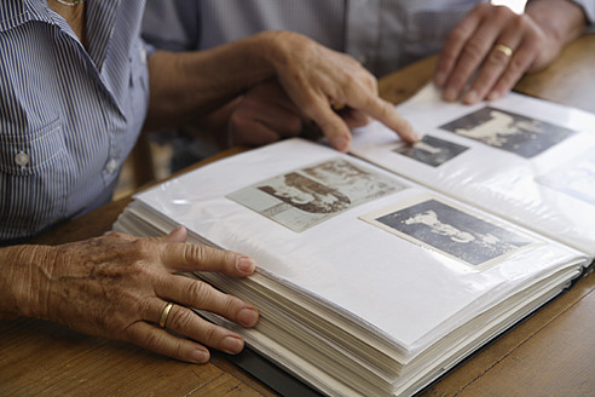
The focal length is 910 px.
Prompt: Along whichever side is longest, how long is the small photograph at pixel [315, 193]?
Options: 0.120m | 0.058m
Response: 0.120m

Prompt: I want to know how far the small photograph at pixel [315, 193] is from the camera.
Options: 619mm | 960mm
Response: 619mm

